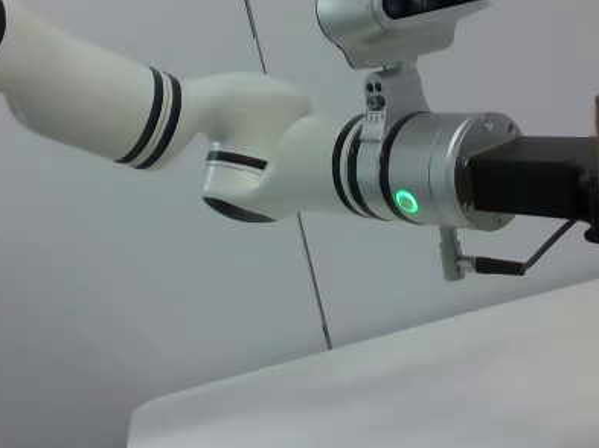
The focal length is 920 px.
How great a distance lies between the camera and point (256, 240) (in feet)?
2.85

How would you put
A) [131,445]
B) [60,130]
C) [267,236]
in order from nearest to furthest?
[60,130] < [131,445] < [267,236]

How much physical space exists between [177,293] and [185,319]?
0.086ft

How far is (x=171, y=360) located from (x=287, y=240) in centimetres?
15.7

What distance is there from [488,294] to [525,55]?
23.7 cm

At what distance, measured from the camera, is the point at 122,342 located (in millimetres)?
863

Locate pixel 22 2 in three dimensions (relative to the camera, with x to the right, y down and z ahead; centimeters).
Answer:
(-24.0, -19.3, 79.5)

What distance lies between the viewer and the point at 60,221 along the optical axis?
834 mm

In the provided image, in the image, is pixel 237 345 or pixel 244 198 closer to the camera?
pixel 244 198

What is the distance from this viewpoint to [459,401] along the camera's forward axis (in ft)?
2.34

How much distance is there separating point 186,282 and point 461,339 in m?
0.26

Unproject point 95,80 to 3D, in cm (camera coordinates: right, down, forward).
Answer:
(-11.4, -8.0, 51.2)

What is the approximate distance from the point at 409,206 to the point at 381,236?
418 mm

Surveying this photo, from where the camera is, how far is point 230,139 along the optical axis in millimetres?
562

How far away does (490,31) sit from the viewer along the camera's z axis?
876 mm

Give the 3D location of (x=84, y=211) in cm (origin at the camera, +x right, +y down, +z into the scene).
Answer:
(-19.5, -1.2, 83.6)

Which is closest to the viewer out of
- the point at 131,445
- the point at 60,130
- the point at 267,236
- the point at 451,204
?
the point at 451,204

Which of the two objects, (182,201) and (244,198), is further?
(182,201)

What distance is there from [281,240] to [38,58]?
0.41m

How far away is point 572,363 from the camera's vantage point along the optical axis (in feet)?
2.42

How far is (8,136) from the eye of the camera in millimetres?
813

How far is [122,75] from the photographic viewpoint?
0.52 m

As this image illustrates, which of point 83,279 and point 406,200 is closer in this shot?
point 406,200
